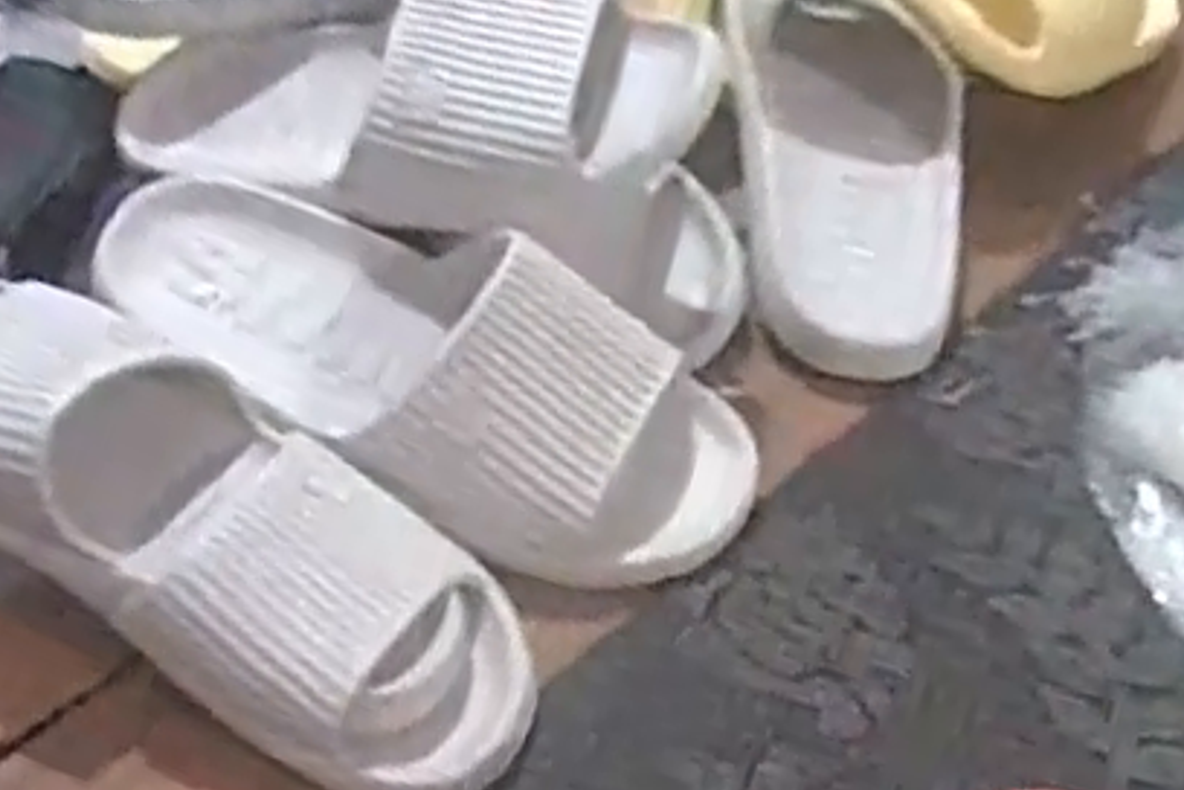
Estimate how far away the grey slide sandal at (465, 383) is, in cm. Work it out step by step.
Endpoints: (163, 180), (714, 558)
Real size ≈ 25.8 cm
Size in pixels = √((714 − 163)² + (558 − 180)²) = 668 px
Focal length ≈ 1670 px
Distance from the camera = focal length × real size / size in pixels = 1670 × 25.8 / 668 = 64.5 cm
